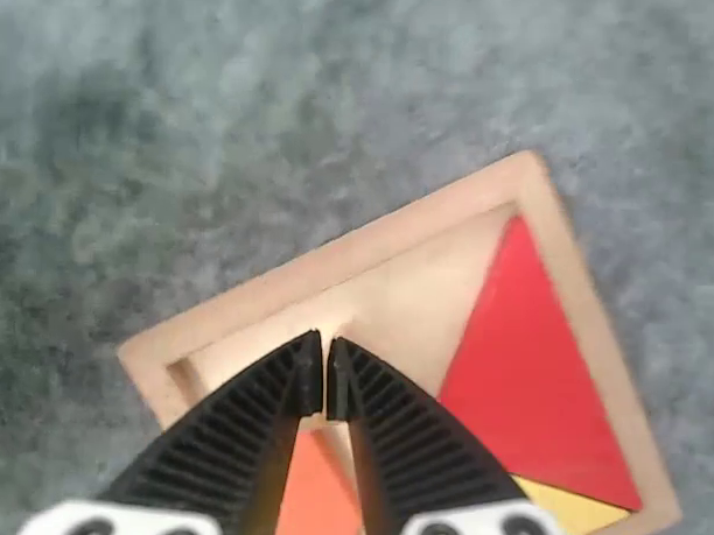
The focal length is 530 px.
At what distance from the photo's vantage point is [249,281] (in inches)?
5.79

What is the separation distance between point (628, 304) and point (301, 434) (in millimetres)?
101

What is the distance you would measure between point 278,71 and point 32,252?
0.083 meters

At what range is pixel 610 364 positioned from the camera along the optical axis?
15.3 cm

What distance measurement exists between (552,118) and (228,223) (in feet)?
0.304

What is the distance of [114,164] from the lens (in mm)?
140

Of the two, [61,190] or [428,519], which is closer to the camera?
[428,519]

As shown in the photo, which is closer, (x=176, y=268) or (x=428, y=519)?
(x=428, y=519)

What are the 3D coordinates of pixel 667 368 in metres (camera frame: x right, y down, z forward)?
(0.093, 0.030, 0.161)

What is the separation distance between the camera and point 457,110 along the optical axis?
14.3 centimetres

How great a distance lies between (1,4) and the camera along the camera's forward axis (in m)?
0.131

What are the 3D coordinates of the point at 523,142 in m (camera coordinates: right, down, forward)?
(0.045, -0.034, 0.146)

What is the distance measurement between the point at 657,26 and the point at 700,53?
1.4cm

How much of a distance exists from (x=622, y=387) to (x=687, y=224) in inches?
1.97

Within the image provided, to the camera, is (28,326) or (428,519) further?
(28,326)

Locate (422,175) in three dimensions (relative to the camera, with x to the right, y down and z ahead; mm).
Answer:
(18, -25, 145)

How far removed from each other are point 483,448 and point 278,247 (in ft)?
0.261

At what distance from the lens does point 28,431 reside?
0.153m

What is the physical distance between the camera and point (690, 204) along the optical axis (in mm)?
152

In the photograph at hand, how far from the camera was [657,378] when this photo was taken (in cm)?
16.2

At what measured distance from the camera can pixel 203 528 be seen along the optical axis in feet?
0.239
